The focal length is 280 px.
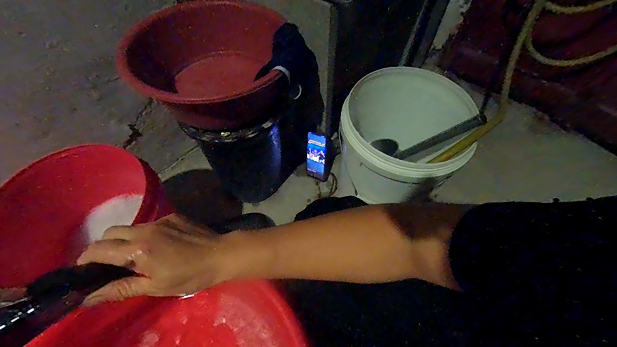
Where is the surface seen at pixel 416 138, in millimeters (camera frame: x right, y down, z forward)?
(321, -103, 821)

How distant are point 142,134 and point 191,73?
9.10 inches

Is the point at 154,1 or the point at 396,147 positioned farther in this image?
the point at 396,147

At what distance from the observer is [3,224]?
20.14 inches

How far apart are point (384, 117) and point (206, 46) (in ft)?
1.808

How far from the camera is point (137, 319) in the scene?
440mm

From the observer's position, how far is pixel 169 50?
764 millimetres

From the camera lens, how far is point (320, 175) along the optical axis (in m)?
0.930

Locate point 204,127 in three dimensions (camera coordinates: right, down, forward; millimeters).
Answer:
(-329, -146, 876)

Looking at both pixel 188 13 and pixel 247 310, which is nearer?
pixel 247 310

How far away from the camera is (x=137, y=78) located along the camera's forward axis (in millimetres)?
773

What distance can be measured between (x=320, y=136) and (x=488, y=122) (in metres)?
0.443

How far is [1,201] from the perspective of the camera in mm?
518

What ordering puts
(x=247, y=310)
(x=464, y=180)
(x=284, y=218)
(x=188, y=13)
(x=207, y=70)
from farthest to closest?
(x=284, y=218), (x=207, y=70), (x=188, y=13), (x=464, y=180), (x=247, y=310)

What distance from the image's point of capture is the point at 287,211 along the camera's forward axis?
0.941 m

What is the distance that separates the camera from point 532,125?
1.765 ft

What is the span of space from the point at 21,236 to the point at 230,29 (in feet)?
2.136

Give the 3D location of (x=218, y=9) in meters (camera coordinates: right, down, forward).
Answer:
(-0.233, -0.426, 0.716)

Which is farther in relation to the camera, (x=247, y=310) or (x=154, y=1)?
(x=154, y=1)

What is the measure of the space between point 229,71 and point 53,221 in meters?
0.552

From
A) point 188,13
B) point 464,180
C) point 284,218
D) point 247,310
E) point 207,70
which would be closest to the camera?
point 247,310

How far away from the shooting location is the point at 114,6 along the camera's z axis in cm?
67.7

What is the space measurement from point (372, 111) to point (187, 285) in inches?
28.51
